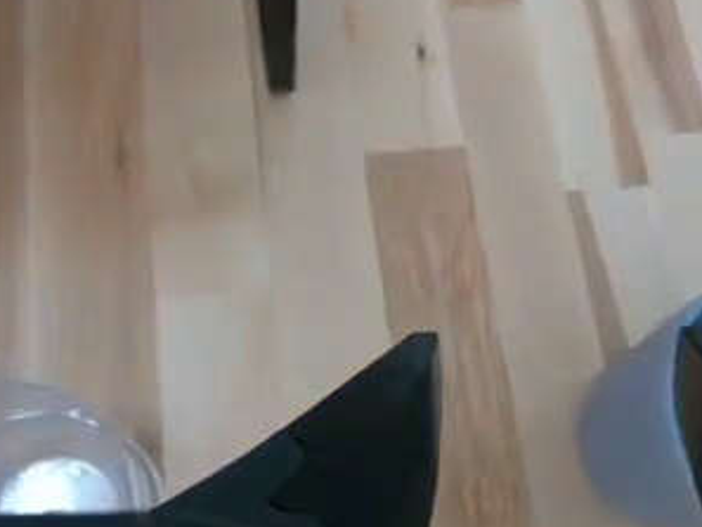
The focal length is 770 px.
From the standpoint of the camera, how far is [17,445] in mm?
292

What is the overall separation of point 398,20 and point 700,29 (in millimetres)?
164

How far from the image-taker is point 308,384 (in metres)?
0.307

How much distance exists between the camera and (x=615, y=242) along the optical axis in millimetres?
338

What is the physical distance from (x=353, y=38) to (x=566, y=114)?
107 millimetres

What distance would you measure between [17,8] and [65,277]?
12.1cm

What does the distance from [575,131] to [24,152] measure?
236mm

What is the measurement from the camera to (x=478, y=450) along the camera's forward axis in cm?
30.5

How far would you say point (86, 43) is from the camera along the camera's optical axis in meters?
0.341

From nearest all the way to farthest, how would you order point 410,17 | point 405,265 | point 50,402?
point 50,402
point 405,265
point 410,17

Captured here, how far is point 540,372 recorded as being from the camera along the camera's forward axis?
0.317 metres

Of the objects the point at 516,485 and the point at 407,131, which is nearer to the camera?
the point at 516,485

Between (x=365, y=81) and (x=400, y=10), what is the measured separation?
44 millimetres

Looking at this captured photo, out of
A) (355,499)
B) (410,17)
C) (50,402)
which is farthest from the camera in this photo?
(410,17)

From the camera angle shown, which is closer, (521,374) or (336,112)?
(521,374)

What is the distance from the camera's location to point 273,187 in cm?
33.0

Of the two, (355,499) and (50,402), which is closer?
(355,499)

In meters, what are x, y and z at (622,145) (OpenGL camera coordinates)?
(0.131, 0.057, -0.353)

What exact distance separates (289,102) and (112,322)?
0.116 meters

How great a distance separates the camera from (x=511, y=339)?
320mm

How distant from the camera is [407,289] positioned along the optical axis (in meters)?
0.322

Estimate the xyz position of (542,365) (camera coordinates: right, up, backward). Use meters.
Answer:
(0.081, -0.043, -0.317)

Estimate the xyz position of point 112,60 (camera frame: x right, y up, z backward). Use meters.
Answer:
(-0.098, 0.086, -0.340)
